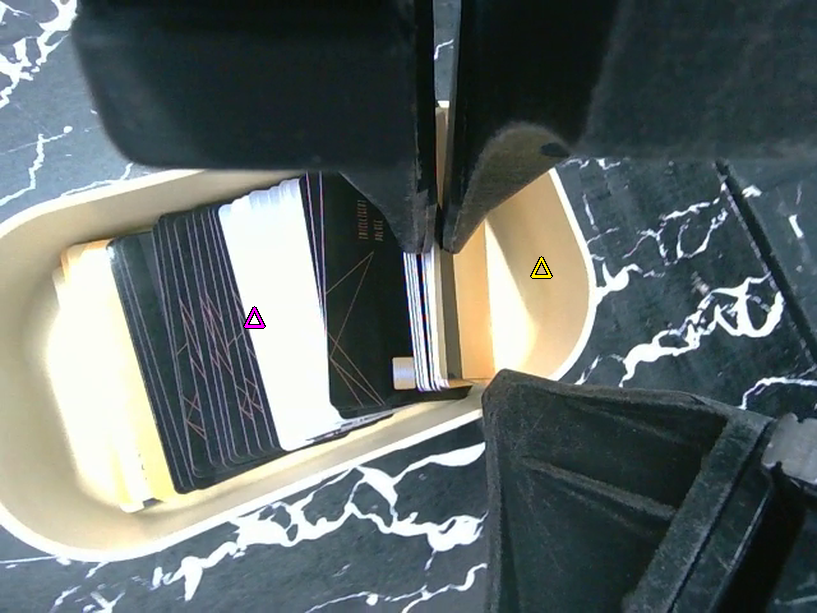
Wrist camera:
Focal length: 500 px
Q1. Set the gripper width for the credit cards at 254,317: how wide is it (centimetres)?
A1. The credit cards at 254,317: about 8.5 cm.

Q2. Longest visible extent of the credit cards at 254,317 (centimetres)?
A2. Looks like 11.9 cm.

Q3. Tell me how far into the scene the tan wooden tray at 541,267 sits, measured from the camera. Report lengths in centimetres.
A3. 19.1 cm or so.

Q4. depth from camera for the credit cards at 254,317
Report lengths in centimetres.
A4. The camera is 16.6 cm from the credit cards at 254,317.

